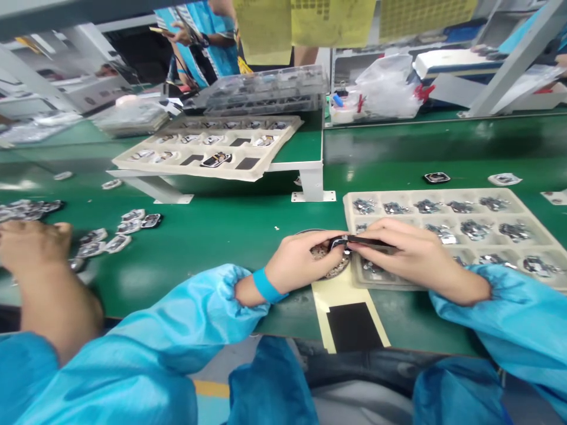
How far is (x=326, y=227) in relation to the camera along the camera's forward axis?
0.386 metres

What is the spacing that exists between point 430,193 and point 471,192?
7.1cm

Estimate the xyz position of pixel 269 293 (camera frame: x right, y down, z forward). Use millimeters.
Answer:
(-17, 137, 239)

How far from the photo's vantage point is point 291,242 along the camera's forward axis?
246 mm

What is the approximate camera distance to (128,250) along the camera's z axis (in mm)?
429

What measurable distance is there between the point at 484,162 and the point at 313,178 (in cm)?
88.8

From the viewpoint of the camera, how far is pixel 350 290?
275 millimetres

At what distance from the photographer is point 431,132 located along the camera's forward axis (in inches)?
23.99

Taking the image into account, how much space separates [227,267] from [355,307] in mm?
202

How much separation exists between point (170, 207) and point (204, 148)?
0.805 feet

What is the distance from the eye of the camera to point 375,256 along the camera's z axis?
225mm

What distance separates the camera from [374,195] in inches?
14.11

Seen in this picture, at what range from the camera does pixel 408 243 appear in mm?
189

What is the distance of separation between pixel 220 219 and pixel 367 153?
0.659 meters

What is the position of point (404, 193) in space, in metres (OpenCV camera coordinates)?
(0.243, -0.051, 0.347)

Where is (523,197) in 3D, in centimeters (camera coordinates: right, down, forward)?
(114.9, -9.7, 76.6)

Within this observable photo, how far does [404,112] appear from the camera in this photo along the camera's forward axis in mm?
551
